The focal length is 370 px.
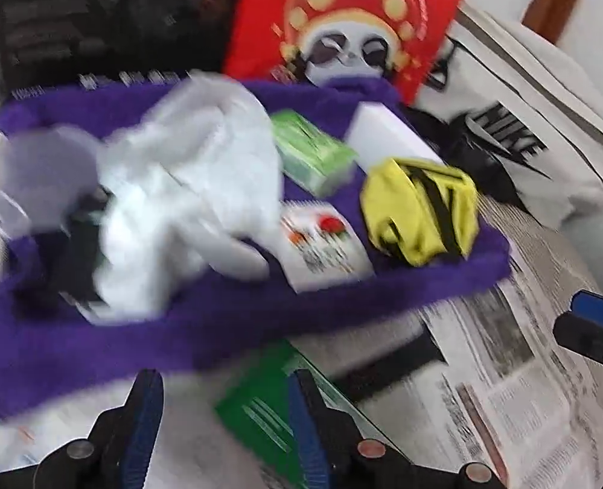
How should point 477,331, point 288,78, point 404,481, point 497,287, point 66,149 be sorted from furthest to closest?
point 288,78 → point 497,287 → point 477,331 → point 66,149 → point 404,481

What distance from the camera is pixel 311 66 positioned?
0.34 meters

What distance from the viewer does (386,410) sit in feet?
0.63

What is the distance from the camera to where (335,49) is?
332 millimetres

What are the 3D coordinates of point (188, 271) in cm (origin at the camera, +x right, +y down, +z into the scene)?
(-5.9, 1.4, 18.8)

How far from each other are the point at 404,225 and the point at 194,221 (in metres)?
0.13

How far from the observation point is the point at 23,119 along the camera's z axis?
19.3 centimetres

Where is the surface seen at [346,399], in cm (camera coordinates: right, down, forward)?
(2.6, 8.1, 18.3)

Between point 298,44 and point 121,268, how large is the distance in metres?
0.28

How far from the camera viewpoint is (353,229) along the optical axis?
268mm

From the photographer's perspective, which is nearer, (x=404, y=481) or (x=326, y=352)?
(x=404, y=481)

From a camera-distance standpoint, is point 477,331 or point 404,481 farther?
point 477,331

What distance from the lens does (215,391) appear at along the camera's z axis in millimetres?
168

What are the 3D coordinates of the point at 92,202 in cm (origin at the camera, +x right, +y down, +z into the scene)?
(-11.7, -2.7, 18.5)

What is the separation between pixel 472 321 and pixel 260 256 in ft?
0.57

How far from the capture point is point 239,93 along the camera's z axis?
20.0 cm

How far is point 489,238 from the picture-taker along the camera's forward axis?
27.5 cm

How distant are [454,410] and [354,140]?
0.760 ft

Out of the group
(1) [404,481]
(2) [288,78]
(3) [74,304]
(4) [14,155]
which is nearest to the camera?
(1) [404,481]

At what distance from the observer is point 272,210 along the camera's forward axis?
218 mm

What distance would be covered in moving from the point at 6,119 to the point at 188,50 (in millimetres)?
171

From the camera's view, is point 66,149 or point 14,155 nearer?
point 14,155

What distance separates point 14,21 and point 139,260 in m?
0.25
